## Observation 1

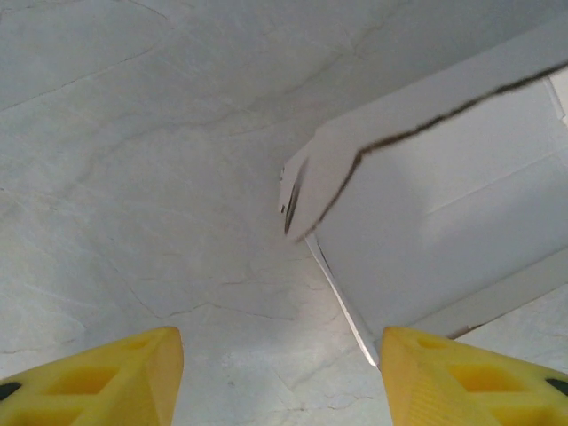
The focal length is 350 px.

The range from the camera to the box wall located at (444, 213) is 24 cm.
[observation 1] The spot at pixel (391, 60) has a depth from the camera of 22 cm.
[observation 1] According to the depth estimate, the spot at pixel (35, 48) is 21 cm from the camera.
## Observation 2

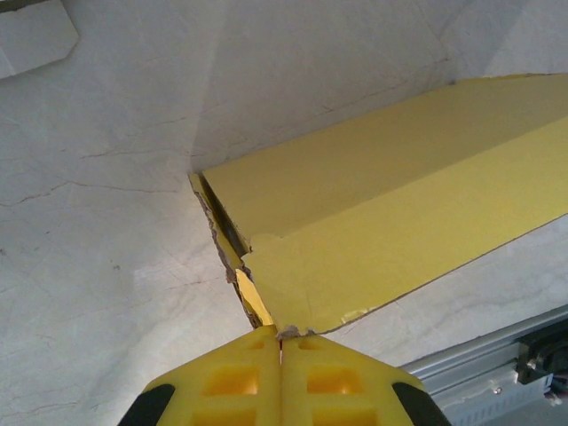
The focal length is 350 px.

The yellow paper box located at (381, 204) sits 12 cm from the camera.
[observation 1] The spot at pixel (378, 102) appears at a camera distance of 23 cm.
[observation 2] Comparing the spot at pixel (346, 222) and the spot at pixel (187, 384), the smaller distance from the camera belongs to the spot at pixel (187, 384).
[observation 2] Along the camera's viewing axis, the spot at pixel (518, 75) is 25 cm out.
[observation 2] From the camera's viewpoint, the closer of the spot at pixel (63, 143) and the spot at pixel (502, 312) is the spot at pixel (63, 143).
